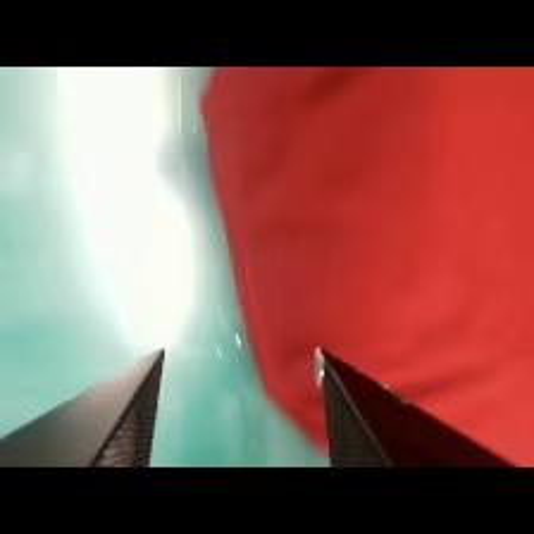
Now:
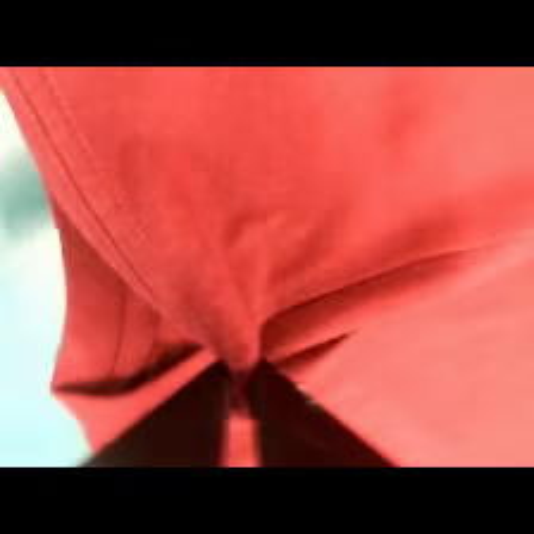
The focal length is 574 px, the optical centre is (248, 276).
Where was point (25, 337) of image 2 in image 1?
[154, 188]
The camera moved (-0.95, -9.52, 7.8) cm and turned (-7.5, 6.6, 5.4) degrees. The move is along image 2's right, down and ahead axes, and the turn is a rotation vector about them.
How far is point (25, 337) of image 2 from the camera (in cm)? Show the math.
Match in image 1: (154, 188)
Lens distortion: small
Corrected for the turn = (154, 188) rotated by (7.5, -6.6, -5.4) degrees = (69, 119)
Disparity in y = 119 − 337 = -218 px
Pixels from centre = 119 − 276 = -157 px
Depth = (focal length × move down − pixels from centre × move ahead) / disparity = (574 × (-9.52) − (-157) × 7.8) / (-218) = (-5464.48 − (-1224.6)) / (-218) = -4239.88 / (-218) = 19.4 cm
